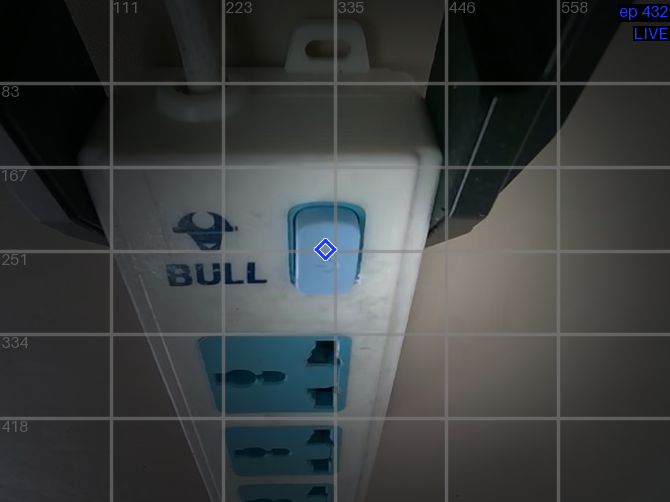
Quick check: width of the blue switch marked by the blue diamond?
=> ~0.012 meters
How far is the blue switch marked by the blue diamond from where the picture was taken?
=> ~0.080 meters
